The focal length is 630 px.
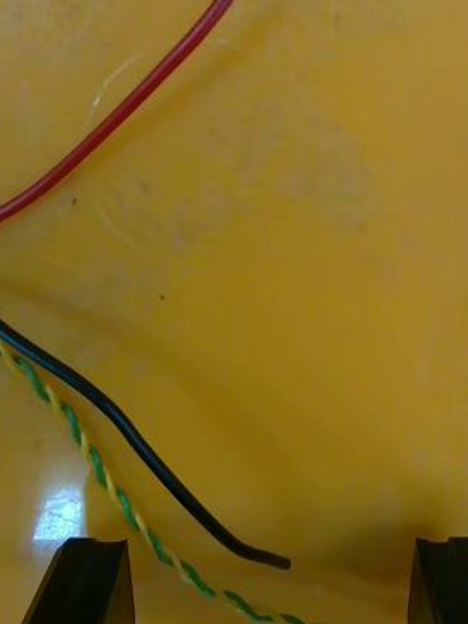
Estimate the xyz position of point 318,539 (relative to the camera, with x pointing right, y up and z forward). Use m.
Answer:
(0.014, -0.038, 0.110)

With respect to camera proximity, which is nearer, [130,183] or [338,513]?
[130,183]

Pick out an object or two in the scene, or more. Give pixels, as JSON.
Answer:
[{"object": "twisted green-and-yellow cable", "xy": [262, 612]}]

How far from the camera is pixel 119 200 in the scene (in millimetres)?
88

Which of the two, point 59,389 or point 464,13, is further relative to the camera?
point 59,389

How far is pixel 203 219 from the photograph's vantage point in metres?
0.09

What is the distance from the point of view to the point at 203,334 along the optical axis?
95 mm

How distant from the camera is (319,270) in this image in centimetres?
9.1

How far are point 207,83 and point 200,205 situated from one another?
0.055 feet

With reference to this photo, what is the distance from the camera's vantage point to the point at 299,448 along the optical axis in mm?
103

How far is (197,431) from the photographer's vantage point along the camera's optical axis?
0.10 m

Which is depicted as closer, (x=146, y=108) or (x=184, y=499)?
(x=146, y=108)

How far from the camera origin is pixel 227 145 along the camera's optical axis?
0.08 metres

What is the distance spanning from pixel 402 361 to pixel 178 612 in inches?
2.43

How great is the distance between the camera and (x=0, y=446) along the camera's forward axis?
0.346 feet

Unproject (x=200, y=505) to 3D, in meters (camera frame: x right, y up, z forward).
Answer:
(-0.005, -0.032, 0.108)

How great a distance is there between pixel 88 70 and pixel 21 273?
3.1cm

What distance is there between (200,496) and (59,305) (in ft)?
0.13
